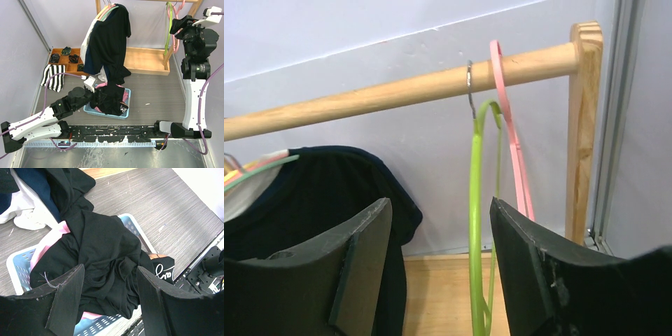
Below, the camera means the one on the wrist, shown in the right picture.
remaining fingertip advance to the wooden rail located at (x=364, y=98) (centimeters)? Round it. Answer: Around 16 cm to go.
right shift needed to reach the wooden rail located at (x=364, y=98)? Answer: no
